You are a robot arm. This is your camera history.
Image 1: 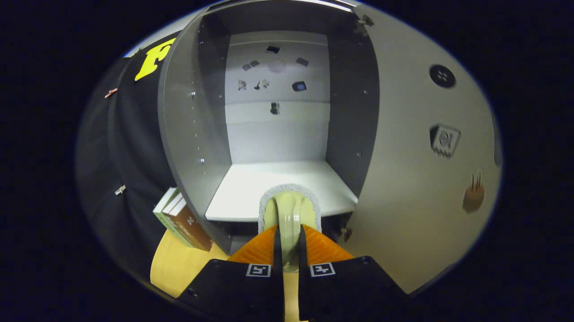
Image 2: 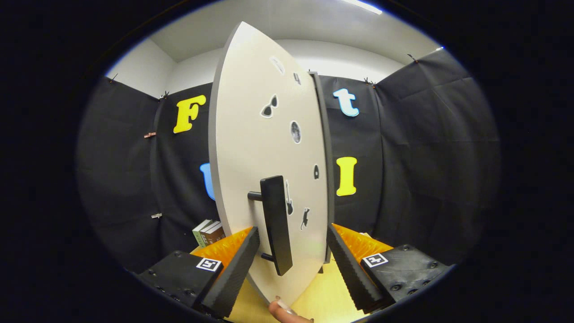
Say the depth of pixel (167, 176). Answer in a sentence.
Relative to the camera, pixel (167, 176) sits at a depth of 0.840 m.
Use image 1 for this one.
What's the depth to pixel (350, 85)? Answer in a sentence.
Measured from the camera, pixel (350, 85) is 0.291 m away.
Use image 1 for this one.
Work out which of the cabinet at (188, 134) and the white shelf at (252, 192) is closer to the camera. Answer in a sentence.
Of the cabinet at (188, 134) and the white shelf at (252, 192), the one in front from the camera's view is the cabinet.
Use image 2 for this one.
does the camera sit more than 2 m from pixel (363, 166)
No.
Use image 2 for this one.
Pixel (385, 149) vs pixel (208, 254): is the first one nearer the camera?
No.
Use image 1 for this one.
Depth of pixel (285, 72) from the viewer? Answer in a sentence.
Pixel (285, 72) is at a depth of 0.384 m.
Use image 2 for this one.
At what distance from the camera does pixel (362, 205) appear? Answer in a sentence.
From the lens, pixel (362, 205) is about 1.066 m away.
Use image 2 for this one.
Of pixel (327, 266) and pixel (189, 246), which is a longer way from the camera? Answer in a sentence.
Measured from the camera, the farther of pixel (327, 266) and pixel (189, 246) is pixel (189, 246).
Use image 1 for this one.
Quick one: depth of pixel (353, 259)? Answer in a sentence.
The distance between the camera and pixel (353, 259) comes out to 0.068 m.
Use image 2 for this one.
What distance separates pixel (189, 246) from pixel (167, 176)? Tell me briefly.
Straight-line distance, pixel (189, 246) to pixel (167, 176): 0.701 m.
